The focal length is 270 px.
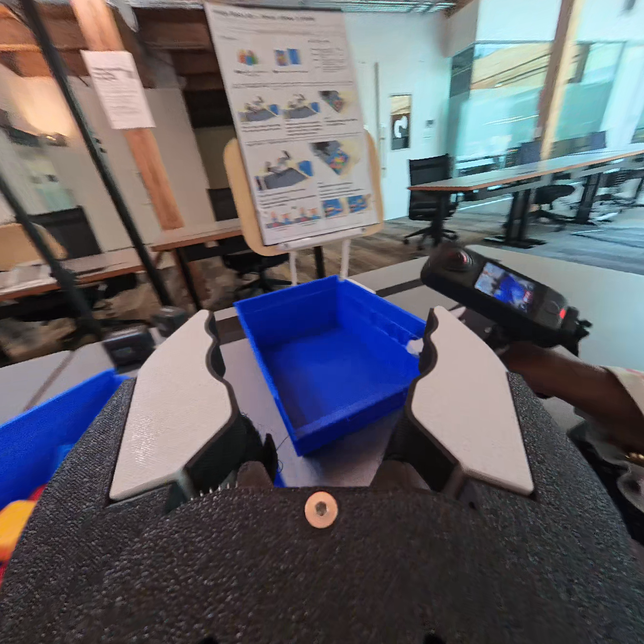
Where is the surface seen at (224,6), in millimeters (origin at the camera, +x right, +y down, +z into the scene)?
(-181, -584, 500)

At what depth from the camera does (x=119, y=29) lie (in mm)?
3416

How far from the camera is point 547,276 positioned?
66.0 cm

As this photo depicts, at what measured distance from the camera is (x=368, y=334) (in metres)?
0.479

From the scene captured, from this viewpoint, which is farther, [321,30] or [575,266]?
[575,266]

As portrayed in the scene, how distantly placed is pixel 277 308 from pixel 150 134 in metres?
2.506

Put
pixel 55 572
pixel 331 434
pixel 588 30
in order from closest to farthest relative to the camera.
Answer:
pixel 55 572 < pixel 331 434 < pixel 588 30

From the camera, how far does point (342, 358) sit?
0.471m

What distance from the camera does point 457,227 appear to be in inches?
162.39

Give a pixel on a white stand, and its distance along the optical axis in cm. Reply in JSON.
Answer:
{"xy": [296, 139], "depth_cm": 56.4}

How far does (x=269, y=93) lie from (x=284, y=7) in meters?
0.171

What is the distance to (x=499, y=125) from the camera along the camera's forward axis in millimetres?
4862

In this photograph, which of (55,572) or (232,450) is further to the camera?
(232,450)

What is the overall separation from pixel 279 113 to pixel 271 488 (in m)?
0.678

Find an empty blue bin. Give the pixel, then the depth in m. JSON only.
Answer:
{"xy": [331, 366], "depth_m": 0.455}

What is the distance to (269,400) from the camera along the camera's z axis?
0.403 meters

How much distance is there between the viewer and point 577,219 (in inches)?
132.04

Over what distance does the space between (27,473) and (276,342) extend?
35.9 centimetres

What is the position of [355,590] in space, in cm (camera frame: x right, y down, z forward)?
(0.5, 4.0, 4.1)
